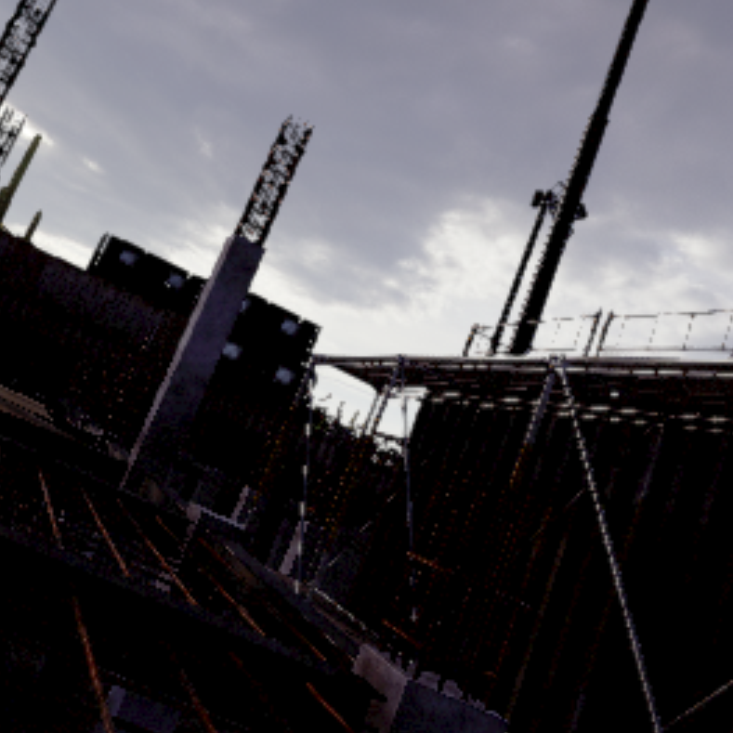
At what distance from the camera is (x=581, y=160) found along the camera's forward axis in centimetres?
1674

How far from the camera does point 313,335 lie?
4734 cm

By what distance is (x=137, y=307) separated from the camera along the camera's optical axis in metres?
40.6

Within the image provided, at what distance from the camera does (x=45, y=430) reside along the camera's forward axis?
45.7ft

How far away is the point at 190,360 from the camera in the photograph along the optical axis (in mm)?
14520

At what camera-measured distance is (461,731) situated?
5108mm

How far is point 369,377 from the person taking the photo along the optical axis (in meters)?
17.6

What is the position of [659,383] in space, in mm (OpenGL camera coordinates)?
(2859, -62, -9816)

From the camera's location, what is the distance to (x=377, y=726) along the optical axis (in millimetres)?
5075

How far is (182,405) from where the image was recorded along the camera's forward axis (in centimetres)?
1449
